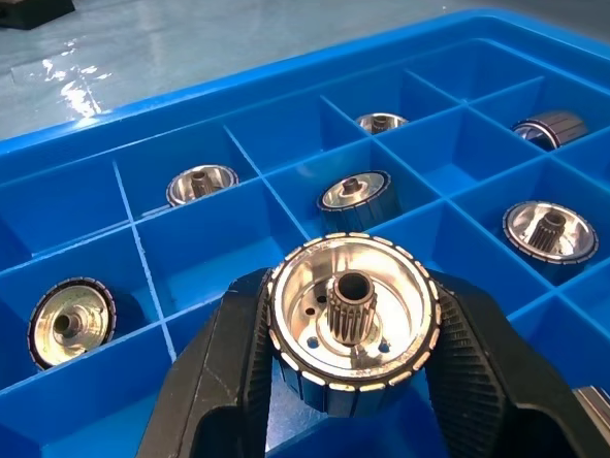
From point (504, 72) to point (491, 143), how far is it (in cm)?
6.0

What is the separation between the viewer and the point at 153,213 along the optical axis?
0.206 meters

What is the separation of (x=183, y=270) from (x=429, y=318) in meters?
0.130

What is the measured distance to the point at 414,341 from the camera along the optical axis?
7.7 cm

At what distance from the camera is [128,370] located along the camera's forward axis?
5.16 inches

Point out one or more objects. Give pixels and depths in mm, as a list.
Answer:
- metal roller (350, 319): 77 mm

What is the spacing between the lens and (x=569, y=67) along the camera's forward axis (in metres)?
0.198

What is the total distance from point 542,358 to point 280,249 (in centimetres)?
13.2

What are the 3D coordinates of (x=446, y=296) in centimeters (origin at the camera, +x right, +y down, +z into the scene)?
(2.8, 1.3, 8.1)

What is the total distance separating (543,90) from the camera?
20.8 centimetres

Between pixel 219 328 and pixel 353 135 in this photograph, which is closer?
pixel 219 328

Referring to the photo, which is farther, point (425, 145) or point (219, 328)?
point (425, 145)

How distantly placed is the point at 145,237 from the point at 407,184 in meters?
0.110

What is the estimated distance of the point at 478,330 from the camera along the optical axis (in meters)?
0.071

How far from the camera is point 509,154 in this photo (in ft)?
0.608

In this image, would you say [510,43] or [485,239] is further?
[510,43]

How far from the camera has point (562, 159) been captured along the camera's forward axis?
6.77 inches

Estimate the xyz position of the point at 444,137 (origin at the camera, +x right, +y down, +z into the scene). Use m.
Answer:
(0.069, -0.045, 0.203)
